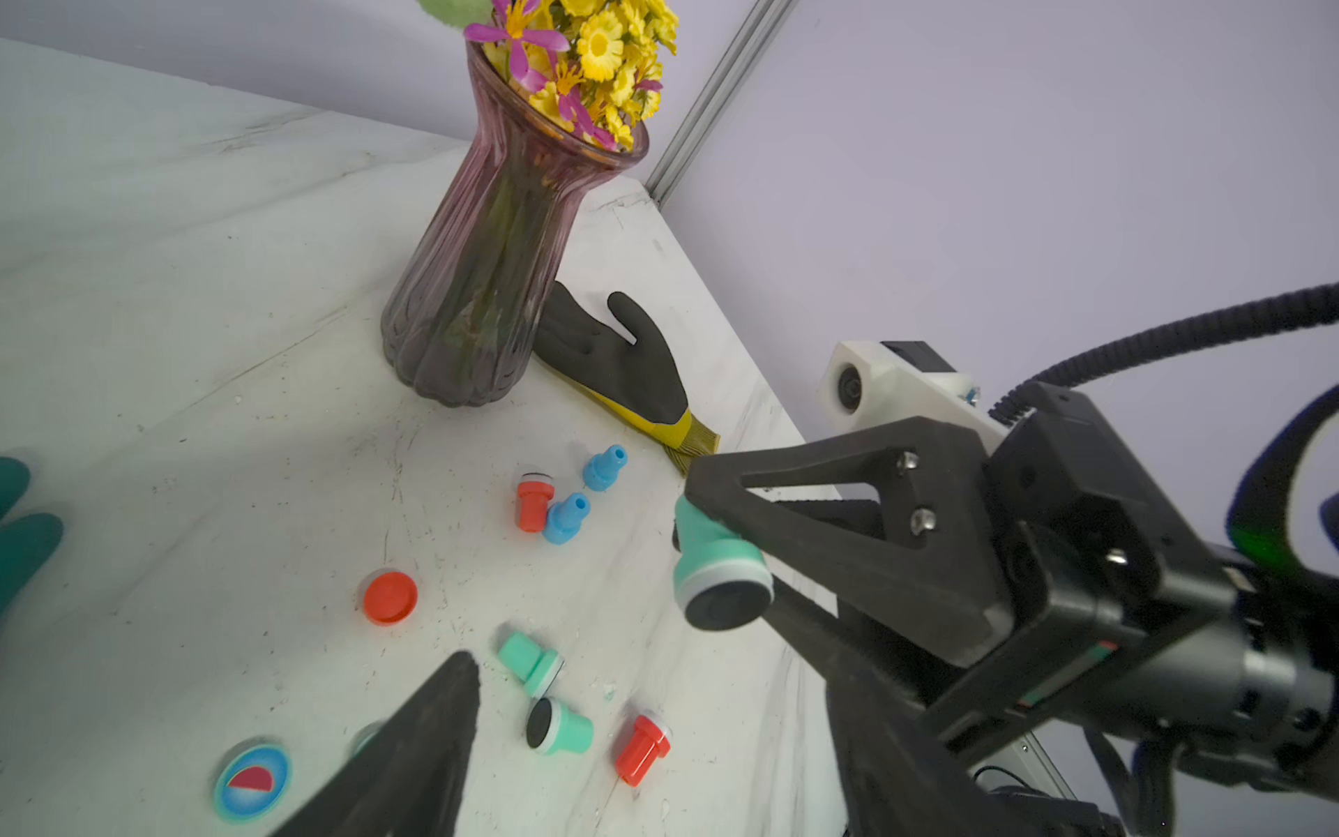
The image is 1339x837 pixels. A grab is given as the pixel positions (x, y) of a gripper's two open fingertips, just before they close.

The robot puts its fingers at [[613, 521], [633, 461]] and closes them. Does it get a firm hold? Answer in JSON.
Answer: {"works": false, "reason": "slips"}

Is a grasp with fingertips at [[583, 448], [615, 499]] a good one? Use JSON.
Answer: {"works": true}

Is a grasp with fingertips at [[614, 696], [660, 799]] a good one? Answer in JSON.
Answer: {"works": true}

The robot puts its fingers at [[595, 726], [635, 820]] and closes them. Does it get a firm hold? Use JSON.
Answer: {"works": false, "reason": "slips"}

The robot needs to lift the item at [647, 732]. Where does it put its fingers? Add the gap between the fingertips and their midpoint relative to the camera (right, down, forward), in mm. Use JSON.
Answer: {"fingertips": [[629, 700], [638, 808]], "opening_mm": 53, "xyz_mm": [-16, 200, 296]}

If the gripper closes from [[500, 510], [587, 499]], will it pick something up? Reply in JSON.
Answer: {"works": false, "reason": "blocked"}

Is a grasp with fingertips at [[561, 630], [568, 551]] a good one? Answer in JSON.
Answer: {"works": false, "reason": "misses"}

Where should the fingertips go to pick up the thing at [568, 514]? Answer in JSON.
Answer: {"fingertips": [[500, 496], [587, 522]]}

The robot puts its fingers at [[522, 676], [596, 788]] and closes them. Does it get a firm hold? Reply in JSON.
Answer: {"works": false, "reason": "finger_hits_object"}

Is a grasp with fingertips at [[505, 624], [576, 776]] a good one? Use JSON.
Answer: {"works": true}

